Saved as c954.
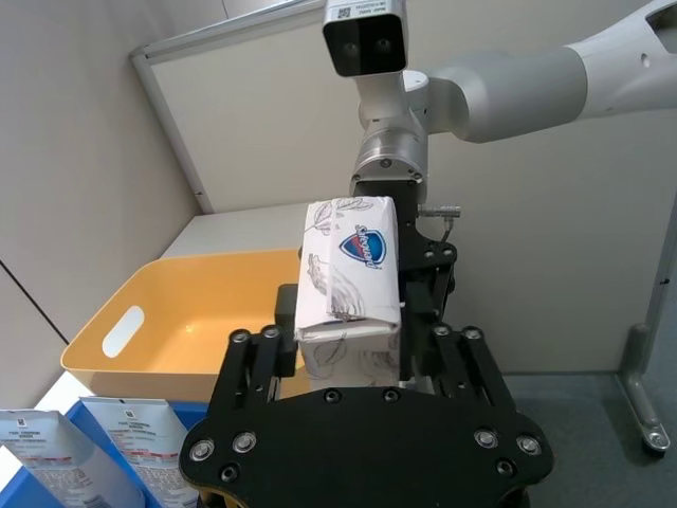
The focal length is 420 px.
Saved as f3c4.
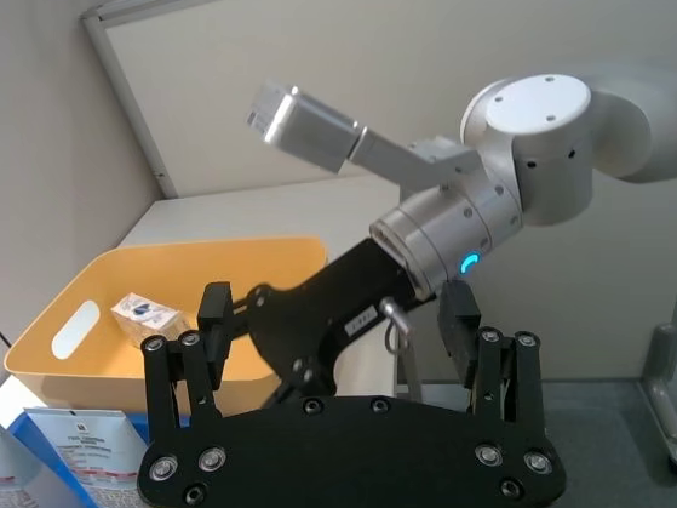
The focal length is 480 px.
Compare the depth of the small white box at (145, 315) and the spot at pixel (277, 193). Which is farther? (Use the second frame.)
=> The spot at pixel (277, 193) lies farther out.
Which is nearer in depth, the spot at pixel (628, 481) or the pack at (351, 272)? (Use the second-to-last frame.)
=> That's the pack at (351, 272).
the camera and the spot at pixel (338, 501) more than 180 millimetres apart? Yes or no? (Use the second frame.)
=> No
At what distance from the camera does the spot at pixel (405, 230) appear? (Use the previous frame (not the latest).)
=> The depth is 243 millimetres.
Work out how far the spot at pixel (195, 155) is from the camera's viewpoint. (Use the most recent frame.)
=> The depth is 843 millimetres.
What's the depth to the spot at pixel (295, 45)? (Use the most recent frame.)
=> 711 millimetres or so.
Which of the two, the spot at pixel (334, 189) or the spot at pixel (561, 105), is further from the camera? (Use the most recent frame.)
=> The spot at pixel (334, 189) is deeper.
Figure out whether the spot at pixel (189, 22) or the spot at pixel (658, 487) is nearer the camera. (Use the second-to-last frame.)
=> The spot at pixel (658, 487) is nearer the lens.
